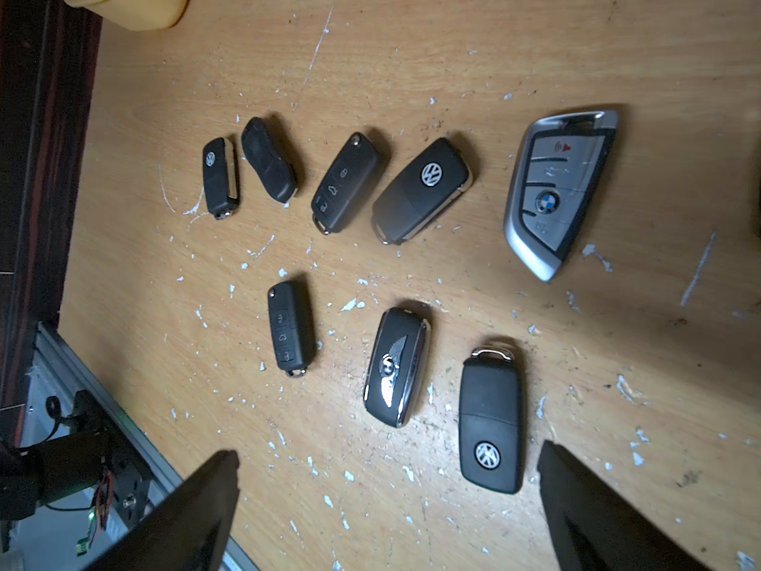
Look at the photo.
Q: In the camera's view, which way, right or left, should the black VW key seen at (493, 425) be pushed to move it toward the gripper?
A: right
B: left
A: B
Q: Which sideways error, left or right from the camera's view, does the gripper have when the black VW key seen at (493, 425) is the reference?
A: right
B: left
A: B
